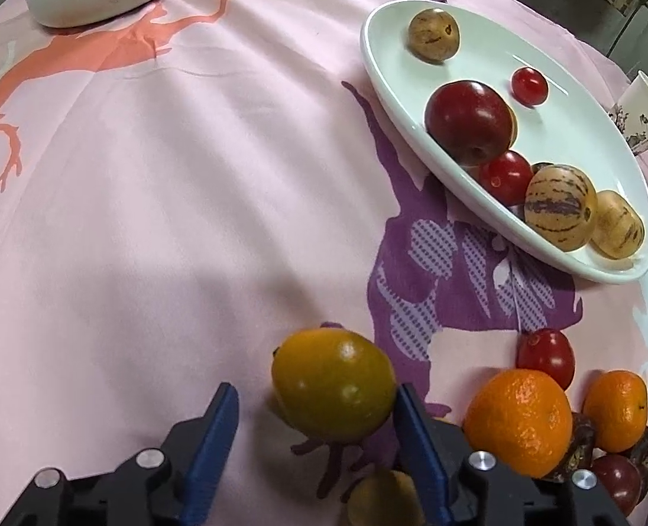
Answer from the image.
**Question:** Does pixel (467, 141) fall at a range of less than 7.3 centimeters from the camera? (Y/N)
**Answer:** N.

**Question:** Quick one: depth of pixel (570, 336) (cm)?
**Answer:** About 16.8 centimeters.

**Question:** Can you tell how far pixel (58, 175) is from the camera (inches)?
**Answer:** 5.5 inches, roughly.

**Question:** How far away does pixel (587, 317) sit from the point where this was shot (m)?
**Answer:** Depth: 0.177 meters.

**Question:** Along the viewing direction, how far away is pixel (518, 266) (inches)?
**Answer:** It's about 7.0 inches away.

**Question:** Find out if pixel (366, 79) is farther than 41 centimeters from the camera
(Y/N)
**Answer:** N.

